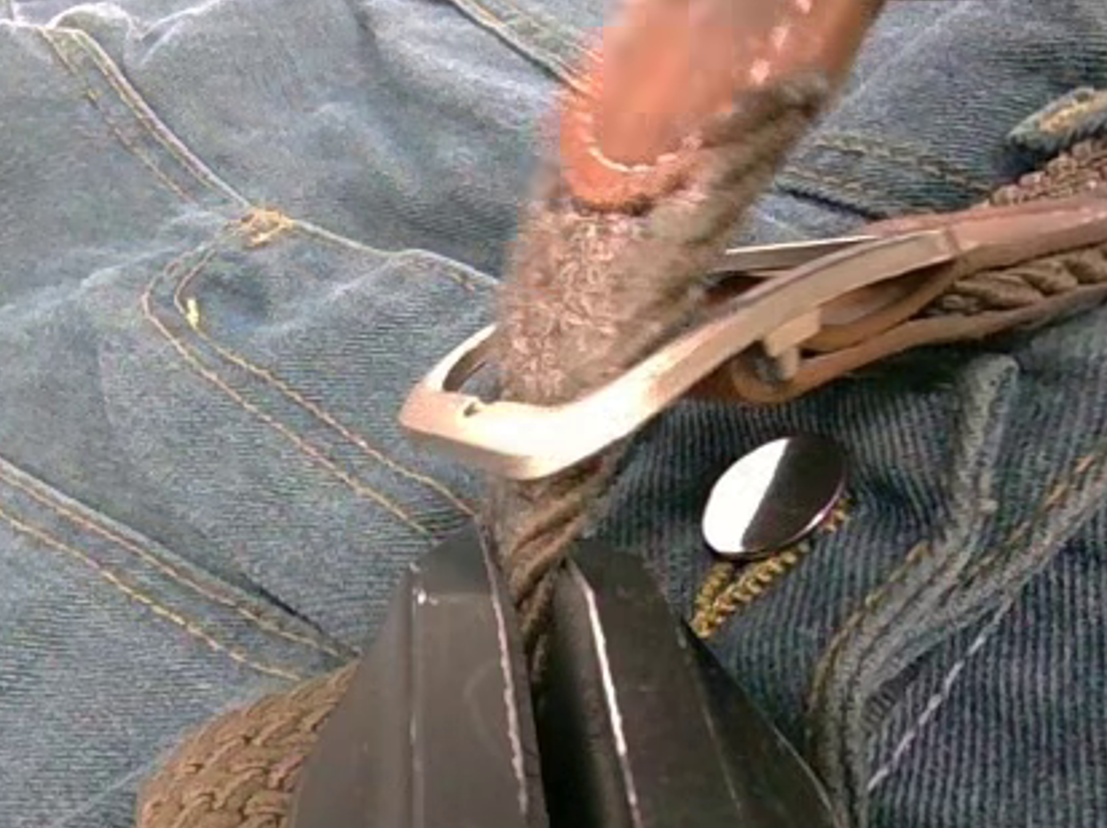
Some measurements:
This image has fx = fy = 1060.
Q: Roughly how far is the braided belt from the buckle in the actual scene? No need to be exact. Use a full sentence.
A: The buckle lies at a distance from the braided belt of about 2 in.
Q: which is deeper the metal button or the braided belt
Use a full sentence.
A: Ranking the metal button and the braided belt by depth, the farther comes out as the metal button.
